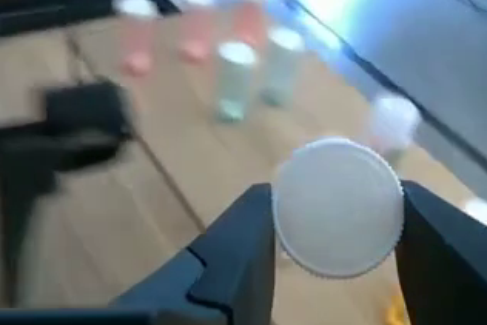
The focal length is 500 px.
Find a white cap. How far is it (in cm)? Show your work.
Position in the image: (336, 184)
Edge pixels: (338, 137), (338, 278)
Span in pixels = 278 - 137 = 141 px
Physical span: about 2.6 cm
Distance from the camera = focal length * physical span / span in pixels = 500 * 2.6 / 141 = 9.2 cm
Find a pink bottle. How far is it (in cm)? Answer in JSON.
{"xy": [199, 14], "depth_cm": 42.5}
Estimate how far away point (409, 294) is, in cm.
9.1
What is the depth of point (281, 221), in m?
0.094
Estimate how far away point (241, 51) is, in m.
0.368
